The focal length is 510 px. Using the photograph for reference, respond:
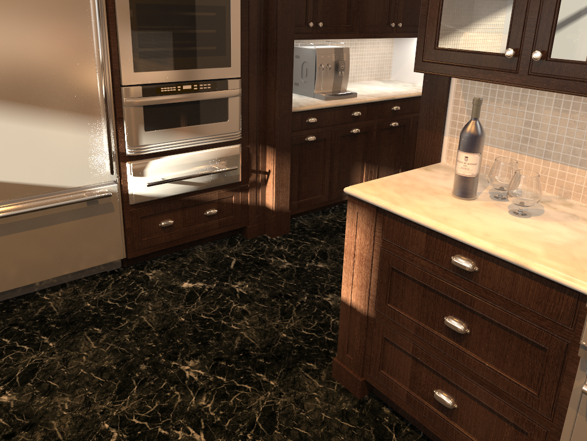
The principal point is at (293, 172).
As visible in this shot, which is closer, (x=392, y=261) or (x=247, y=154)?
(x=392, y=261)

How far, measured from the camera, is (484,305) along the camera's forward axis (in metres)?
1.60

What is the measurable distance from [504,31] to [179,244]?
7.58 feet

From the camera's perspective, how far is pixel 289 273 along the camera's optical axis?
124 inches

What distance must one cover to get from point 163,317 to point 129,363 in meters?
0.37

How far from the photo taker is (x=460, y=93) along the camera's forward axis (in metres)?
2.22

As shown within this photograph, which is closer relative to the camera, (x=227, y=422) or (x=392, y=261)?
(x=392, y=261)

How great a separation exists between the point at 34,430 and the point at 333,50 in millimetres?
3020

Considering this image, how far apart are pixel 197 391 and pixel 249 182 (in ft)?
5.15

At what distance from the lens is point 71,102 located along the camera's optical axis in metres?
2.62

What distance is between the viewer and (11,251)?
8.62 feet

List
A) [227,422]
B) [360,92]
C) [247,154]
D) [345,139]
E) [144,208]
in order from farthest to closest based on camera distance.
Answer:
[360,92] > [345,139] > [247,154] > [144,208] > [227,422]

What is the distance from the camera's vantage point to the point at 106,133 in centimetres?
273

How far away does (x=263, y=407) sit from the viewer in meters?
2.09

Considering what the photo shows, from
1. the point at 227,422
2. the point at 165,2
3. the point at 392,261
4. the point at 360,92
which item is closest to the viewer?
the point at 392,261

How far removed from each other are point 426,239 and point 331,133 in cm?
214

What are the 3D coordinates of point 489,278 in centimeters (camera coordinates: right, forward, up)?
(61, 157, -33)

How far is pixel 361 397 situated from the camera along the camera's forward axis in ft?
7.05

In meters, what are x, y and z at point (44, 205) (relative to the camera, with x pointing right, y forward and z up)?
(-1.29, 2.63, -0.17)

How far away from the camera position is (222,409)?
2.07 meters

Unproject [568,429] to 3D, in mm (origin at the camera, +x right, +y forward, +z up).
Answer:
(775, 1427, -722)

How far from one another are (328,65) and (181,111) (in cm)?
135
